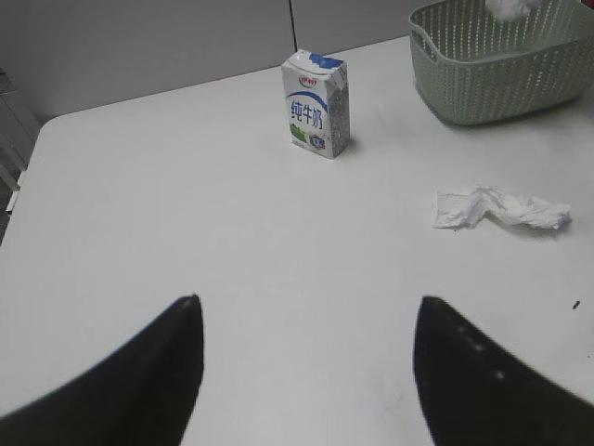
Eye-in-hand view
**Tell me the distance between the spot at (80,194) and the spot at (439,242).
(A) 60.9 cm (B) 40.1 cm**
B

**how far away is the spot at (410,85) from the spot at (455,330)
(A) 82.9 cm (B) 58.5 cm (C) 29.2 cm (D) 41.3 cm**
B

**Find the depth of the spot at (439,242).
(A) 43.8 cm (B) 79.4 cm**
A

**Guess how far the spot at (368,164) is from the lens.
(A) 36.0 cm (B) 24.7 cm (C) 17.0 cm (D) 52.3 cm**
D

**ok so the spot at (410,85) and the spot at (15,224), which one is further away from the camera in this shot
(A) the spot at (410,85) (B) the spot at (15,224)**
A

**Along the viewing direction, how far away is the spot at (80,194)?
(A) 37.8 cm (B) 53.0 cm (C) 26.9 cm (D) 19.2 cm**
B

